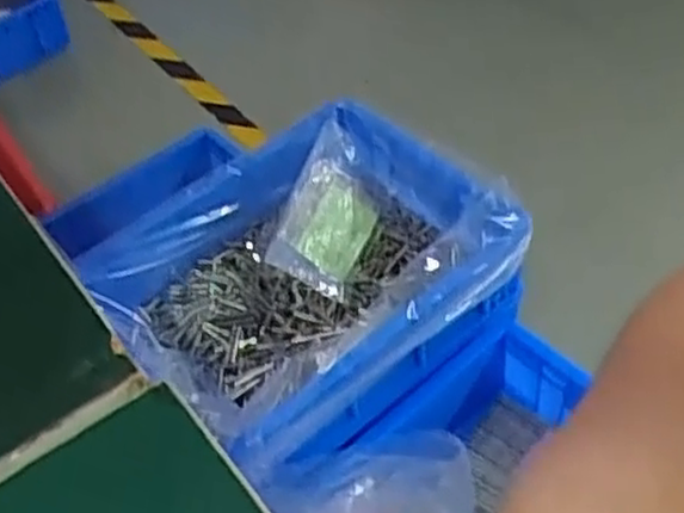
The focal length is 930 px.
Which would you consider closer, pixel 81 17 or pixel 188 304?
pixel 188 304

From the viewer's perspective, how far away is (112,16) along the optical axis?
145.0cm

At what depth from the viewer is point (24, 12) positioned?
1372mm

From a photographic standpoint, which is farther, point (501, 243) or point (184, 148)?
point (184, 148)

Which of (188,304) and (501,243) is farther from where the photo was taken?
(188,304)

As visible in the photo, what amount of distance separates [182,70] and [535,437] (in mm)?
801

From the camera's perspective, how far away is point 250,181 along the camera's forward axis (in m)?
0.973

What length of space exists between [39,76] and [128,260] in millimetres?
561

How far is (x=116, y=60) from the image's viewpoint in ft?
4.658

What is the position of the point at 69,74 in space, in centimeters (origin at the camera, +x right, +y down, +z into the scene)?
(-40.7, -27.3, 140.2)

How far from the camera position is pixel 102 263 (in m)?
0.941

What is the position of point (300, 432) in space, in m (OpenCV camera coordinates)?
(-0.036, 0.151, 0.795)

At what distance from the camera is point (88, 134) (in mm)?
1411

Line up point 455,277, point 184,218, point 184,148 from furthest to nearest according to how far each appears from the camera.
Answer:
1. point 184,148
2. point 184,218
3. point 455,277

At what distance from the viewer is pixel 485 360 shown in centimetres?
93.2

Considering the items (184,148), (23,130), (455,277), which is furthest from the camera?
(23,130)

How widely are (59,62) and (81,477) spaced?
1203 mm

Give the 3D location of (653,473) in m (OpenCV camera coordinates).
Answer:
(0.062, 0.043, 0.184)

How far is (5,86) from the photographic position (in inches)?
53.93

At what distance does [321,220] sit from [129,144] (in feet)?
1.857

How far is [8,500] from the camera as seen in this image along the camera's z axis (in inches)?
11.67

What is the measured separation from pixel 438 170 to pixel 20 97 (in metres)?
0.718

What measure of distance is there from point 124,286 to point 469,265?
1.195 ft
